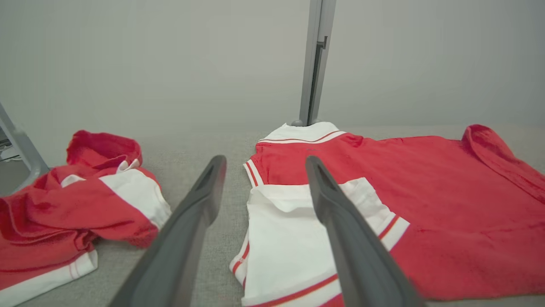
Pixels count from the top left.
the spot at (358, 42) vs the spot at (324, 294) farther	The spot at (358, 42)
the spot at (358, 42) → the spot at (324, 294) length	644 millimeters
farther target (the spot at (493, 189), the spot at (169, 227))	The spot at (493, 189)
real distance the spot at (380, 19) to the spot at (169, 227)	712 millimeters
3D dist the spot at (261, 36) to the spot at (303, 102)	237 millimeters
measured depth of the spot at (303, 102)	689 millimeters
